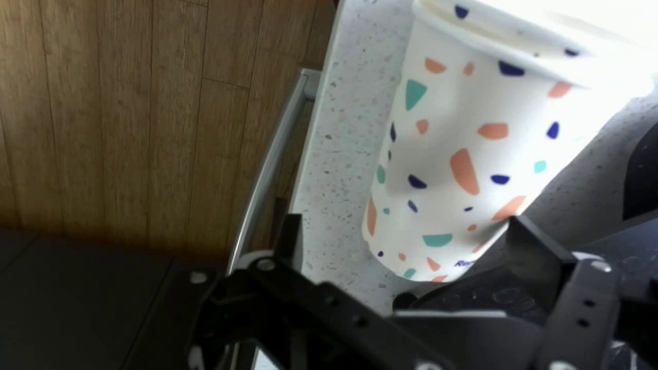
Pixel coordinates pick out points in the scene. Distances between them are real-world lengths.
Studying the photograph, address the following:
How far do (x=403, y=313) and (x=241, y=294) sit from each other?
4.7 centimetres

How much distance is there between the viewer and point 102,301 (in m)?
1.044

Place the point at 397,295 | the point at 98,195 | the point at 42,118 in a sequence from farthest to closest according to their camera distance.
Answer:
the point at 98,195 → the point at 42,118 → the point at 397,295

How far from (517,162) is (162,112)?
45.63 inches

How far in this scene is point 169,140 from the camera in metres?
1.161

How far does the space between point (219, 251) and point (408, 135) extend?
4.371ft

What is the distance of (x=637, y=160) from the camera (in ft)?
0.656

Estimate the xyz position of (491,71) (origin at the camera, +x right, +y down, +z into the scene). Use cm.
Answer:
(4.8, -3.5, 11.4)

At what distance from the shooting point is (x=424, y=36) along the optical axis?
4.95 inches

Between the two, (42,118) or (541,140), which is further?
(42,118)

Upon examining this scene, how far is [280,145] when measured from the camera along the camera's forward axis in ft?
0.955

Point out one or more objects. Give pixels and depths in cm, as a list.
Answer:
- cups (462, 149): 13.0 cm
- counter (347, 144): 20.7 cm

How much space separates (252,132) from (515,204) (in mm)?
1075

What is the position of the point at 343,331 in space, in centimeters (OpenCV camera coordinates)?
(0.3, 3.1, 8.1)

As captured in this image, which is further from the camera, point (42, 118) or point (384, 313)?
point (42, 118)

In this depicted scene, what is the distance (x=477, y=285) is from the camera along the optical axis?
191 mm

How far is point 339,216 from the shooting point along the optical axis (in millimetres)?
230

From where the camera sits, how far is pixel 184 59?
1.049 meters
